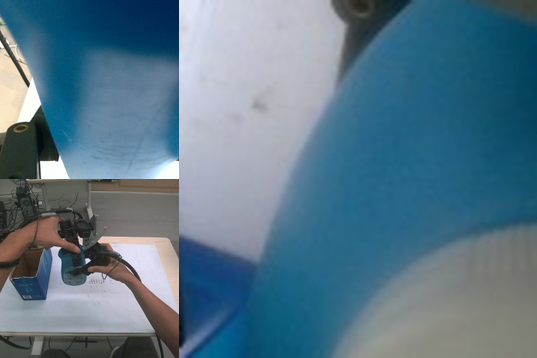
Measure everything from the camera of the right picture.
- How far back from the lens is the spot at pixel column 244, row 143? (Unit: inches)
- Looks like 14.5 inches.
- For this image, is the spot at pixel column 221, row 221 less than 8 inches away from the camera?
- No.
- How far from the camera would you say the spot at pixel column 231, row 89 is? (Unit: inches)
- Around 14.3 inches.
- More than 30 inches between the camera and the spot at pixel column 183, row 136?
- No.
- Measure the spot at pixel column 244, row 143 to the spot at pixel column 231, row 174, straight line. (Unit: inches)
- Somewhere around 0.7 inches.
